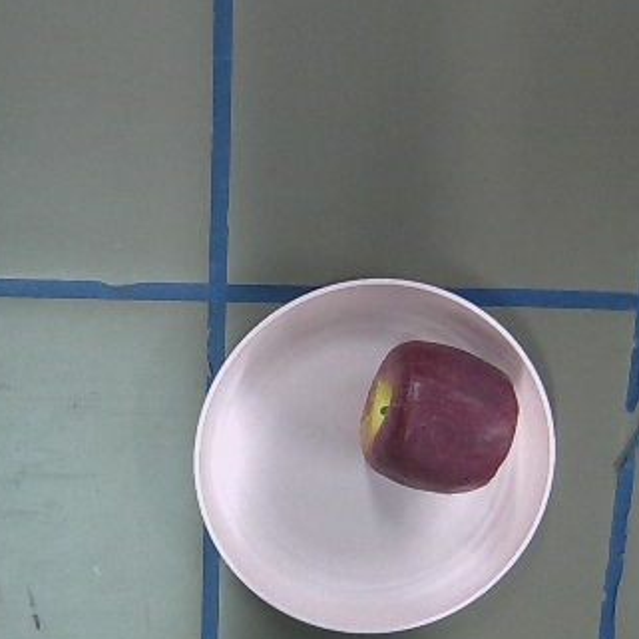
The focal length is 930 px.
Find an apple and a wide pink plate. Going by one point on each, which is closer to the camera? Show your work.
Apple: pixel (438, 417), depth ~ 44.7 cm
Wide pink plate: pixel (355, 552), depth ~ 53.8 cm
Comparison: 44.7 < 53.8
Closer: apple
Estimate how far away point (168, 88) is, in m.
0.487
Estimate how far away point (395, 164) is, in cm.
49.9
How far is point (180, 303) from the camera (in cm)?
51.1
